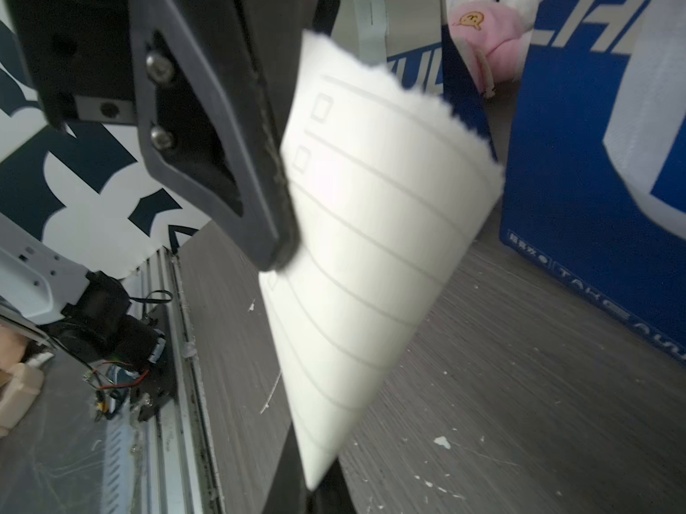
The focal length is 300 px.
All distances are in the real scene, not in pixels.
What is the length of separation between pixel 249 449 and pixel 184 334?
0.23 meters

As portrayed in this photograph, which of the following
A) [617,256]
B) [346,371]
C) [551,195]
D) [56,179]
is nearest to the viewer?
[346,371]

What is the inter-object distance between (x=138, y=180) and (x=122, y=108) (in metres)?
0.61

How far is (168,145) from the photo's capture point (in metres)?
0.09

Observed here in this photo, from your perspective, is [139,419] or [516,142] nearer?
[516,142]

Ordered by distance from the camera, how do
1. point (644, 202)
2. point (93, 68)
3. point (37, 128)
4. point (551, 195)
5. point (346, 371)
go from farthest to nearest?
point (37, 128) > point (551, 195) > point (644, 202) > point (93, 68) > point (346, 371)

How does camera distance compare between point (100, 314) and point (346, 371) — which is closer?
point (346, 371)

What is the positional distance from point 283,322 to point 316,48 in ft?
0.18

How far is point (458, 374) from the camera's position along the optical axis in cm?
25.4

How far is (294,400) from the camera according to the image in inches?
2.60

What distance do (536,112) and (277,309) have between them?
20.9 cm

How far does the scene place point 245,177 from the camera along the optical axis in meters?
0.06

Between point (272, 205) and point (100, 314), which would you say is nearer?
point (272, 205)

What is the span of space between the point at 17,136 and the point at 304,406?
0.72m

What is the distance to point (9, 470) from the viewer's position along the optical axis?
0.42 meters

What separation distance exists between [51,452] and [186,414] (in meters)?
0.26

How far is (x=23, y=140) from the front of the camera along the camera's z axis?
474 mm

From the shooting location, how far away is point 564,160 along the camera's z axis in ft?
0.65

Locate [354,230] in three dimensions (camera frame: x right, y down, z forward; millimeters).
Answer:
(2, -4, 55)

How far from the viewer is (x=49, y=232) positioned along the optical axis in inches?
21.39

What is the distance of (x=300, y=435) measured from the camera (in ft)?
0.21

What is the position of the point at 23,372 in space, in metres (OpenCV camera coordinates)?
(-0.584, 0.199, 0.496)

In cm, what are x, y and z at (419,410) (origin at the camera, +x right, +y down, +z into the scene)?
(6.0, 11.7, 24.9)
